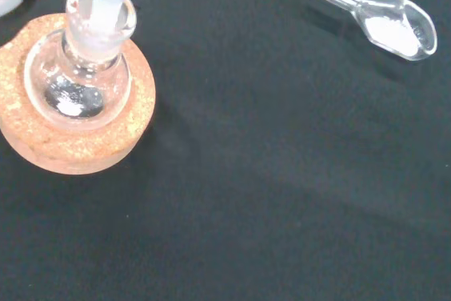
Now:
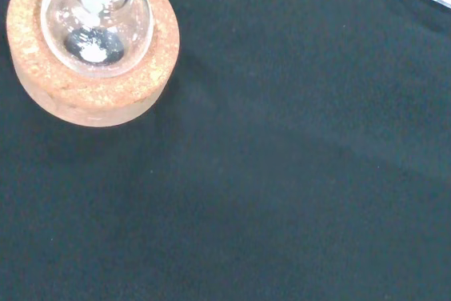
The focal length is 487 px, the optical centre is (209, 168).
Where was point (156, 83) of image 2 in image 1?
[133, 136]
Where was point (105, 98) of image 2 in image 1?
[85, 151]
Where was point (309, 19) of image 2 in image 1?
[277, 70]
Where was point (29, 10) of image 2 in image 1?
[13, 67]
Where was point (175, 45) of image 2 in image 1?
[151, 99]
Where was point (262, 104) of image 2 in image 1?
[233, 150]
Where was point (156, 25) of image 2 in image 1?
[133, 81]
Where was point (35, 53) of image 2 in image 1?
[18, 109]
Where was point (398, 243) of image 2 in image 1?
[360, 281]
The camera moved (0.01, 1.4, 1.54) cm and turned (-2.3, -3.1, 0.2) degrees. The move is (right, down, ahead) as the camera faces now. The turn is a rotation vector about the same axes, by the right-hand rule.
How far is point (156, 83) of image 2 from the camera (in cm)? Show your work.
Same point in image 1: (133, 136)
Lens distortion: small
Corrected for the turn = (133, 136) rotated by (2.3, 3.1, -0.2) degrees = (159, 117)
Parallax in y = 117 − 83 = 34 px
Pixels from centre = 117 − 168 = -51 px
Depth = (focal length × move down − pixels from centre × move ahead) ÷ parallax = (487 × 1.4 − (-51) × 1.54) ÷ 34 = (681.8 − (-78.54)) ÷ 34 = 760.34 ÷ 34 = 22.4 cm
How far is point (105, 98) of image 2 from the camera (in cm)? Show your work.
Same point in image 1: (85, 151)
Lens distortion: small
Corrected for the turn = (85, 151) rotated by (2.3, 3.1, -0.2) degrees = (112, 132)
Parallax in y = 132 − 98 = 34 px
Pixels from centre = 132 − 168 = -36 px
Depth = (focal length × move down − pixels from centre × move ahead) ÷ parallax = (487 × 1.4 − (-36) × 1.54) ÷ 34 = (681.8 − (-55.44)) ÷ 34 = 737.24 ÷ 34 = 21.7 cm
